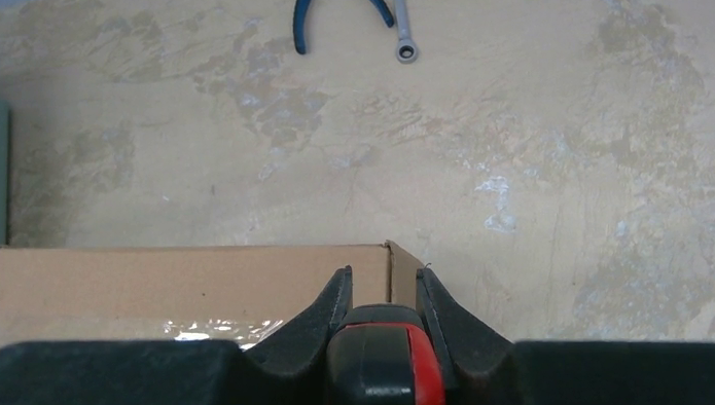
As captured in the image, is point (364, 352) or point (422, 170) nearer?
point (364, 352)

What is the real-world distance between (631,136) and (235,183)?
16.17 inches

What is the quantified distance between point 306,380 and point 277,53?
0.50 meters

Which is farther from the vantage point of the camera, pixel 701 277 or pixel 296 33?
pixel 296 33

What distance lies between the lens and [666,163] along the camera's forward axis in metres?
0.41

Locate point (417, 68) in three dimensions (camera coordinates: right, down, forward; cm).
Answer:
(6.6, -14.7, 48.3)

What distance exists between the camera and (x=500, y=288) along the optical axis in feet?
1.35

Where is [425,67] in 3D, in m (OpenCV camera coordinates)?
(0.075, -0.148, 0.482)

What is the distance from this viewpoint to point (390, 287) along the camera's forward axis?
0.23m

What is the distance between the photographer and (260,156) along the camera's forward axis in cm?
48.7

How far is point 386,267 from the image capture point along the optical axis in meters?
0.23

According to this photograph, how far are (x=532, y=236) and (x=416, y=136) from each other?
0.15 meters

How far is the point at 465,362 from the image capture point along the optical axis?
7.5 cm

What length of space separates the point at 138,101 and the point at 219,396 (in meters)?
0.56

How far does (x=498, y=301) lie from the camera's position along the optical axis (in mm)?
410

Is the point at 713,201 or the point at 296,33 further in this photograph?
the point at 296,33

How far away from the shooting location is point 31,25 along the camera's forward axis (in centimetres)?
58.8

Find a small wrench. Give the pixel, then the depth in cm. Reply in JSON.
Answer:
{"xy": [397, 10], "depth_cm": 49.9}
